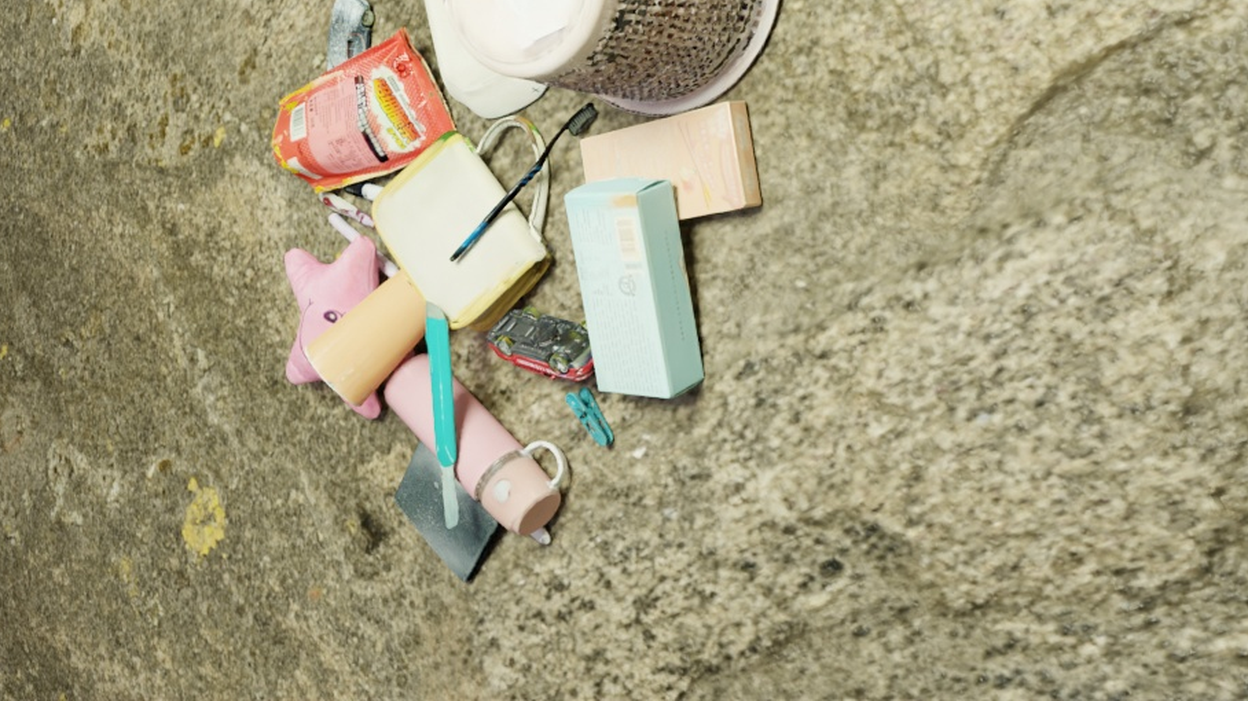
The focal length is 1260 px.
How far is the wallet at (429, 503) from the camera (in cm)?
122.2
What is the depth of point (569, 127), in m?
1.10
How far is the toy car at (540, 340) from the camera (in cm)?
110.7
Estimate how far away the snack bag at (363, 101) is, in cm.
127.1
